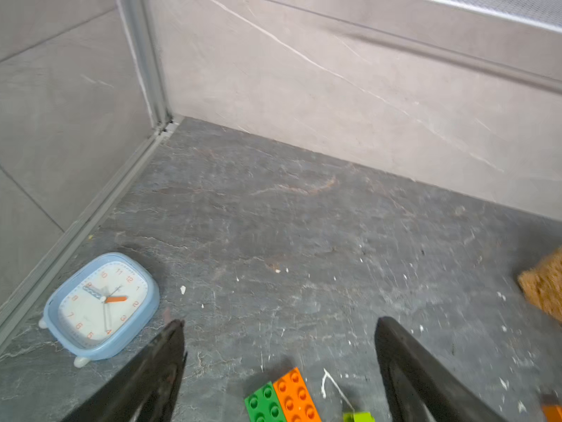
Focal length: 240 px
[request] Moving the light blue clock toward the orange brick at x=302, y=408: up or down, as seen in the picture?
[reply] down
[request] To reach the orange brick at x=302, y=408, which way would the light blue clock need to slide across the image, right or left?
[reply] right
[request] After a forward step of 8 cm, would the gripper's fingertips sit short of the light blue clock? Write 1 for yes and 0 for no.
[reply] 1
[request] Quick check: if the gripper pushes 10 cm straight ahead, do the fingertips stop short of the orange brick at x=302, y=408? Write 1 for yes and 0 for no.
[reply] 0
